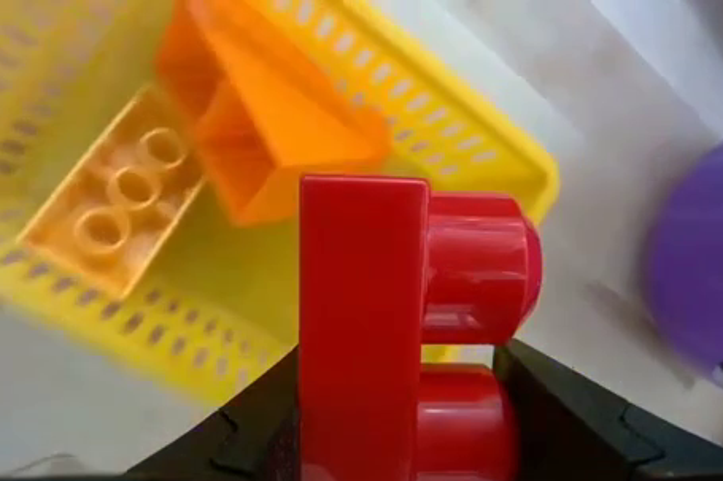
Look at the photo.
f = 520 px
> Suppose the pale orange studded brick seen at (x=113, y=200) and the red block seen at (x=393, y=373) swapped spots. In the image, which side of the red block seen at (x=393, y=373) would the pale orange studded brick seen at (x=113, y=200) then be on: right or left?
right
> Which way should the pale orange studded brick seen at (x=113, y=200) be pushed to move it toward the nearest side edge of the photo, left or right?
left
